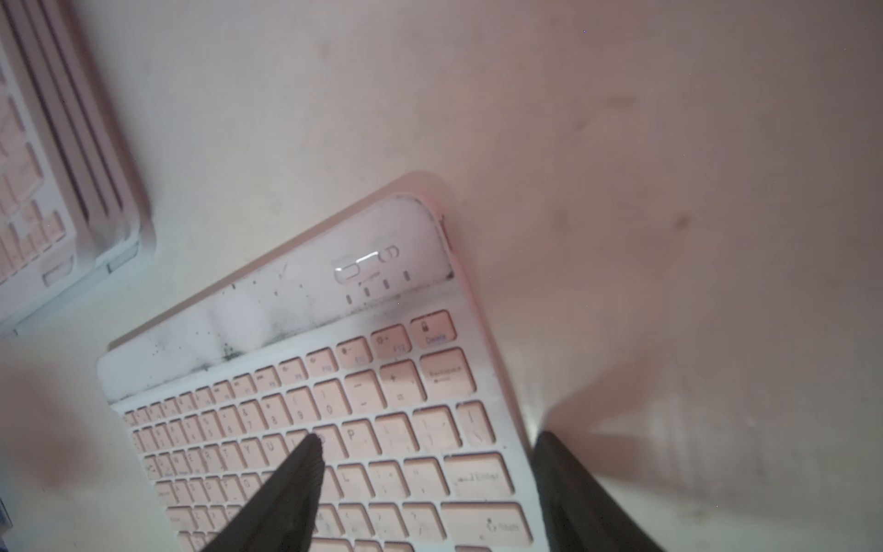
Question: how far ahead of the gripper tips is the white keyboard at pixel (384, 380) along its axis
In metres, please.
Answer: The fingertips would come level with the white keyboard at pixel (384, 380) after a forward move of 0.023m.

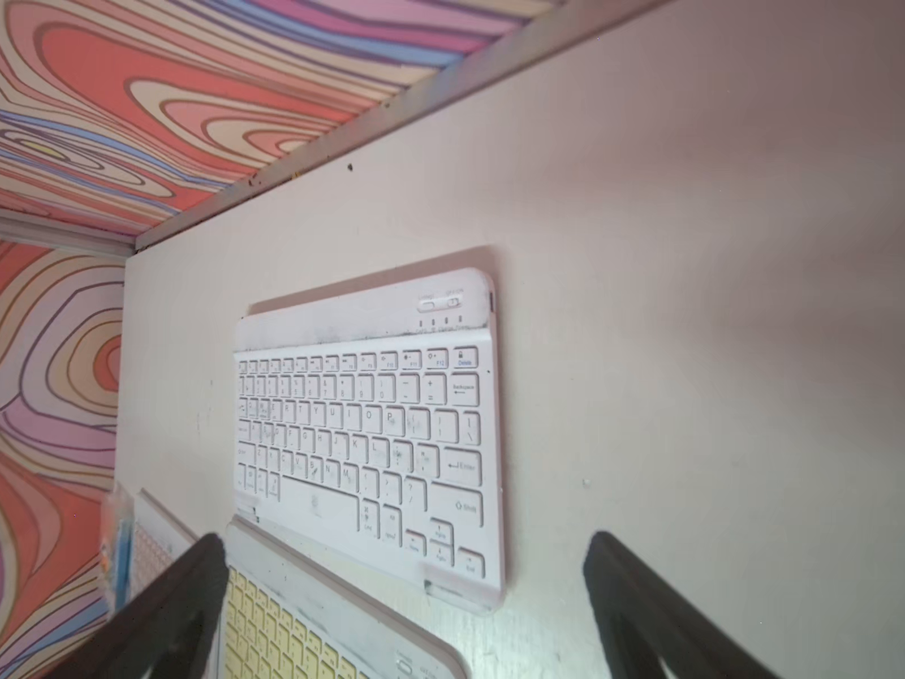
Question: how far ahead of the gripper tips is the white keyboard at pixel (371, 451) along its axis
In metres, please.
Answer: The fingertips would come level with the white keyboard at pixel (371, 451) after a forward move of 0.108m.

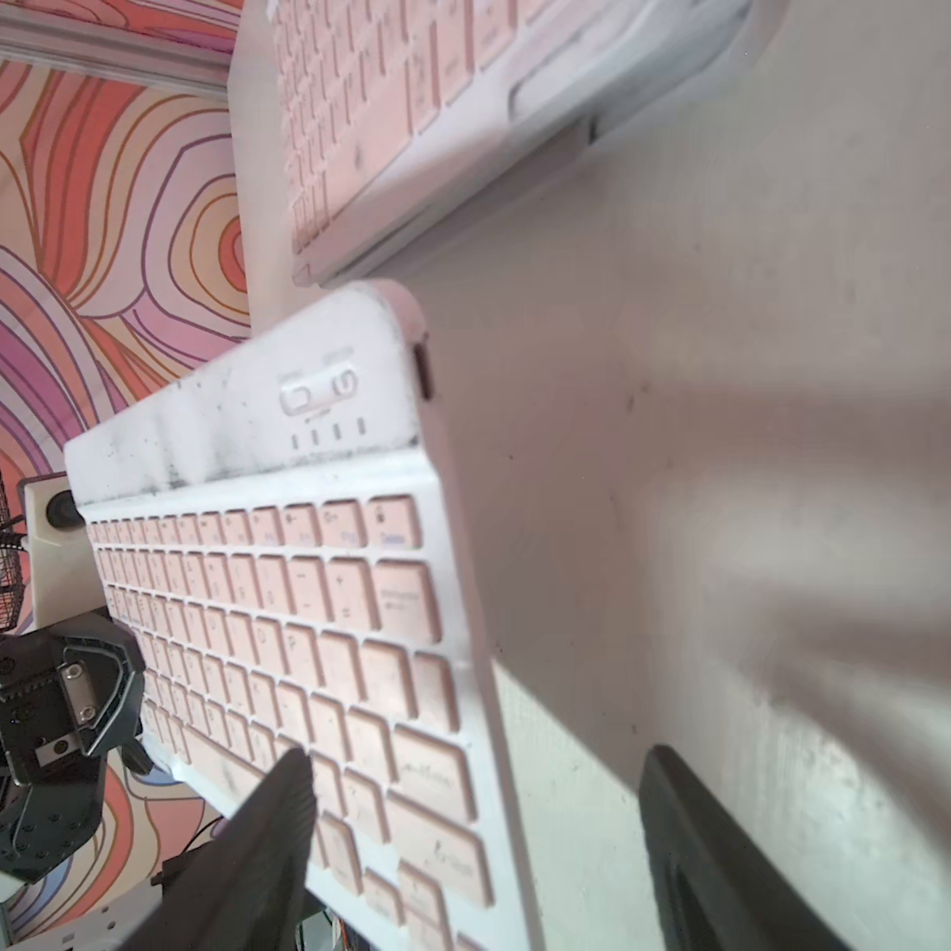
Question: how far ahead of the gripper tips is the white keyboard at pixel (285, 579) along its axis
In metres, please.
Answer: The fingertips would come level with the white keyboard at pixel (285, 579) after a forward move of 0.041m.

